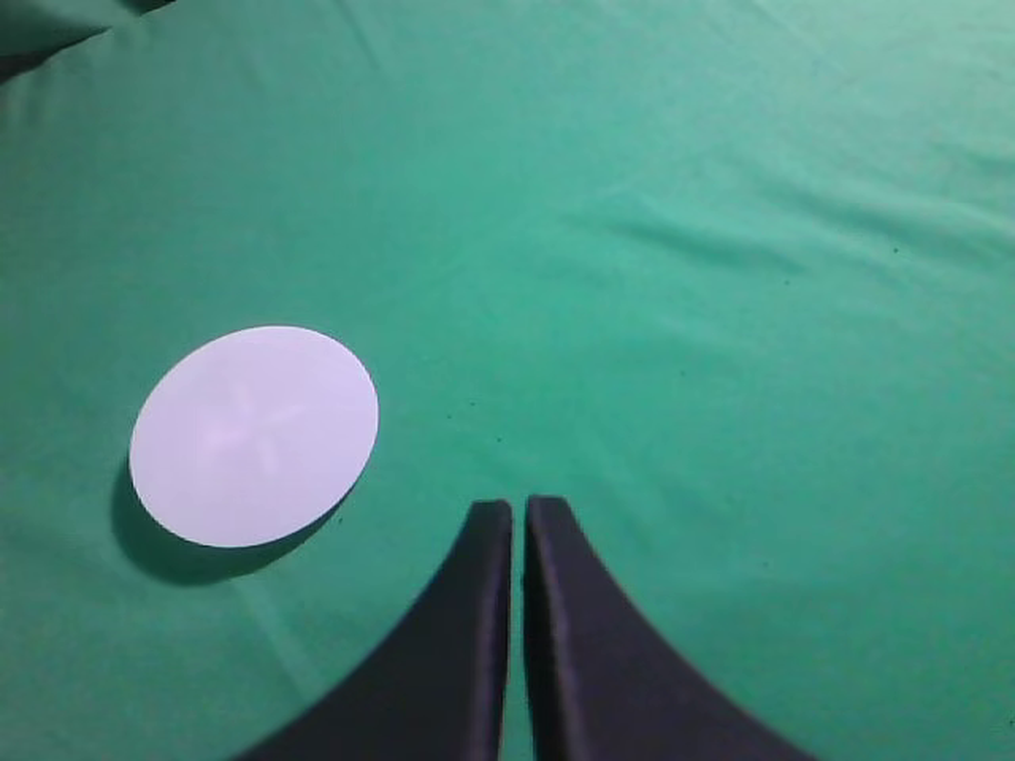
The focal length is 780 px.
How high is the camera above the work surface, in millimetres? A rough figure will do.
322 mm
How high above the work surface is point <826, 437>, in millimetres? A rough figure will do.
0 mm
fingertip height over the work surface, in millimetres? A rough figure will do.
204 mm
